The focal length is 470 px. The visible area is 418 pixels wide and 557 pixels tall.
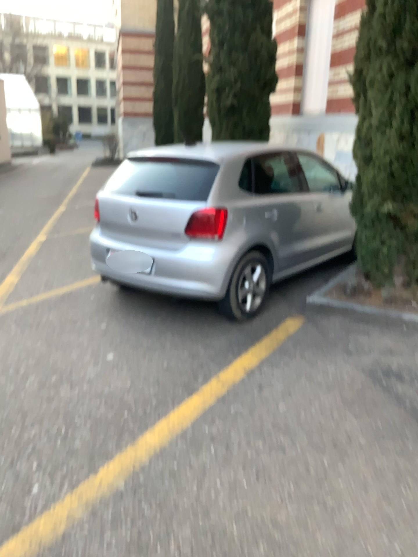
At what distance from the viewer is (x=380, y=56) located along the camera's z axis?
12.0ft

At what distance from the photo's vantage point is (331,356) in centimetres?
332

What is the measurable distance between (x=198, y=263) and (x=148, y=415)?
49.9 inches

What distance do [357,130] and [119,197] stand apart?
210 cm

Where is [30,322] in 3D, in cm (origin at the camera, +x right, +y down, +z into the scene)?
(-148, 41, 389)

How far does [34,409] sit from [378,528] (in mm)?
1887

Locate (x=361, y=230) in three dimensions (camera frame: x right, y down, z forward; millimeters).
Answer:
(1416, -386, 4332)

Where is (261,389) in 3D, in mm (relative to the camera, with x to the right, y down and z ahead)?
(326, 718, 2875)

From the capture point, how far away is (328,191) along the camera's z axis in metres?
4.93

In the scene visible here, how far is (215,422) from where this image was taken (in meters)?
2.55

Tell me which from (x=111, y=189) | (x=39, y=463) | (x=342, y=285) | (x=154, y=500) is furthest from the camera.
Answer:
(x=342, y=285)

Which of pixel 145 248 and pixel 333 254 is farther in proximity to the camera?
pixel 333 254

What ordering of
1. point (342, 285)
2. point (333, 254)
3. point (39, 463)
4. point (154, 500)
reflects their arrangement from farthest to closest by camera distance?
point (333, 254), point (342, 285), point (39, 463), point (154, 500)

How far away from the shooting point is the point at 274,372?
3.09 meters

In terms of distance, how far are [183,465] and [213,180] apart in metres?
2.16

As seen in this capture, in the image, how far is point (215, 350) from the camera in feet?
11.1

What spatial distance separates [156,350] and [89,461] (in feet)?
4.00

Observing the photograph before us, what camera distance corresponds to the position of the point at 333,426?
2.52m

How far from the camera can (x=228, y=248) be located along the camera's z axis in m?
3.58

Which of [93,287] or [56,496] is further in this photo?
[93,287]

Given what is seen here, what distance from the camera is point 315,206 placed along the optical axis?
4594mm

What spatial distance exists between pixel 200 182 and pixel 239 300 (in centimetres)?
98

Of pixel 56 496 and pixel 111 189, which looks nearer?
pixel 56 496
